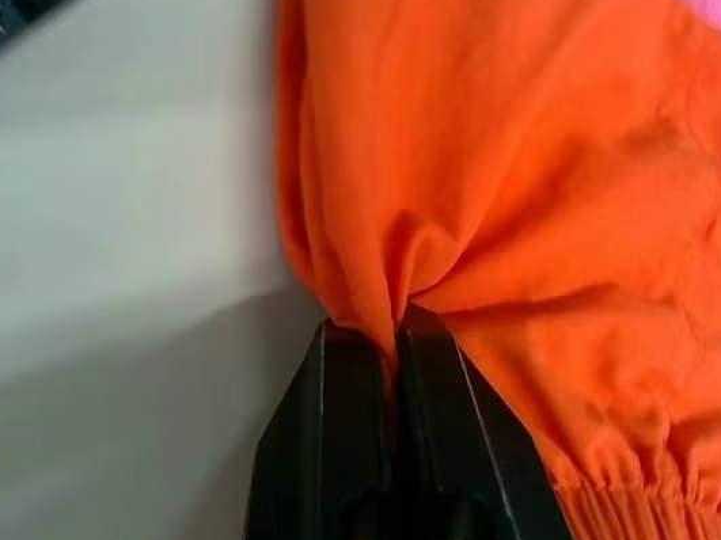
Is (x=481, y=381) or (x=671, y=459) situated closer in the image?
(x=481, y=381)

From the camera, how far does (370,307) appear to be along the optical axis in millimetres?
78

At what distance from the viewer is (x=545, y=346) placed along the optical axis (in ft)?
0.329

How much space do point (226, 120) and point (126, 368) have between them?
0.148 ft

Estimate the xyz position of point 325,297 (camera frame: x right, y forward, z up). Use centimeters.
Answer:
(-0.5, 8.2, -0.4)

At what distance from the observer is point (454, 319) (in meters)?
0.100

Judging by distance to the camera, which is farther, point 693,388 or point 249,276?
point 693,388

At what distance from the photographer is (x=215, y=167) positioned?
0.303ft

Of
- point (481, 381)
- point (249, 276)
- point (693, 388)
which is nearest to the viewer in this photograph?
point (481, 381)

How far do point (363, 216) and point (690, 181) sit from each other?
92mm

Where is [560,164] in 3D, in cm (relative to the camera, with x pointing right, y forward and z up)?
(4.1, 11.1, 2.2)

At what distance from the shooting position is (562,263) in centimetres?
10.7

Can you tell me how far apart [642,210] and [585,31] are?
0.040 meters

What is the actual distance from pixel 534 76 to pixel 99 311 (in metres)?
0.088

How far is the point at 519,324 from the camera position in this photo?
0.327ft

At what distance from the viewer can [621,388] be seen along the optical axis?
10.9cm

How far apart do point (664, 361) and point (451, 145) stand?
2.69 inches

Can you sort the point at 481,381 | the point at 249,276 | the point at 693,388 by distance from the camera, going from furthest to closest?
the point at 693,388 → the point at 249,276 → the point at 481,381

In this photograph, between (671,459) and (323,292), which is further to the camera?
(671,459)

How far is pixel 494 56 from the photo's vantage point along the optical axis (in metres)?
0.101

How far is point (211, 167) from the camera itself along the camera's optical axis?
9.2cm

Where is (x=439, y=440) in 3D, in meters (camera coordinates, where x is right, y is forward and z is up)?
(0.009, 0.063, -0.020)
